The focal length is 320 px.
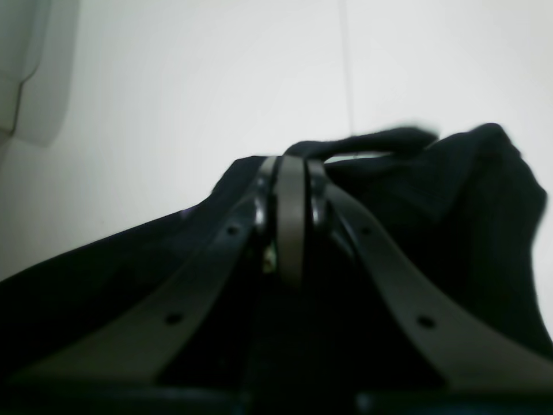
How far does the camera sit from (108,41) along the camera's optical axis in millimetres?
468

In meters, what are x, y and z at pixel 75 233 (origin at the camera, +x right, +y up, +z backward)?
(-0.257, -0.034, -0.424)

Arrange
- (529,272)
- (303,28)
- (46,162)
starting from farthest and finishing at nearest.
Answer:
(46,162) > (303,28) > (529,272)

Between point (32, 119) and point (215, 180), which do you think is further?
point (32, 119)

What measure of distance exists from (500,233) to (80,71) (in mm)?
580

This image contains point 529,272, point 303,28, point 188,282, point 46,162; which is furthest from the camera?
point 46,162

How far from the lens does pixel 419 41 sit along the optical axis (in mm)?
221

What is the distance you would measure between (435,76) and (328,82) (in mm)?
83

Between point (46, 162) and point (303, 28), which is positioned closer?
point (303, 28)

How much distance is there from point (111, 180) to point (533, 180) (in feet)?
1.370

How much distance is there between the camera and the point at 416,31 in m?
0.223

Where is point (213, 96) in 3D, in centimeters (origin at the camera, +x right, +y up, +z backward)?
(-6.4, 11.4, -32.9)

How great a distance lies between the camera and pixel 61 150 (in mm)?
484

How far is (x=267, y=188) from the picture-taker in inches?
3.94

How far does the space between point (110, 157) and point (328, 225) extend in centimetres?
39.6

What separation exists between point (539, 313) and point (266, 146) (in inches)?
8.69

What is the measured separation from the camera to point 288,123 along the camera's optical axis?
0.892ft

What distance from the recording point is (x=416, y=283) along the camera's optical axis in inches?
2.58

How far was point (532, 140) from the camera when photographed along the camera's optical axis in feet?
0.567

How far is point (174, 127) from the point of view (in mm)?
354

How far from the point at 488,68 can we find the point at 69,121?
53.0 centimetres

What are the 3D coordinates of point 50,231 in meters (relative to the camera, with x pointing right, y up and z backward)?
(-0.313, -0.033, -0.461)

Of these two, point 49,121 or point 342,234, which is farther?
point 49,121
